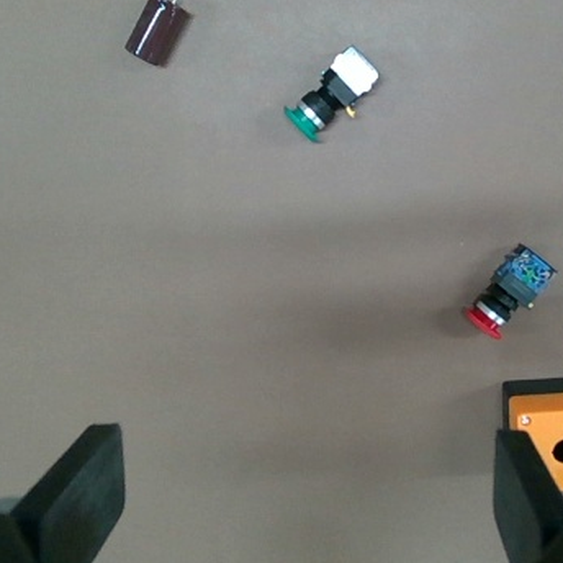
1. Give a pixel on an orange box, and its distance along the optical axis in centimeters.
(x=562, y=431), 50.6 centimetres
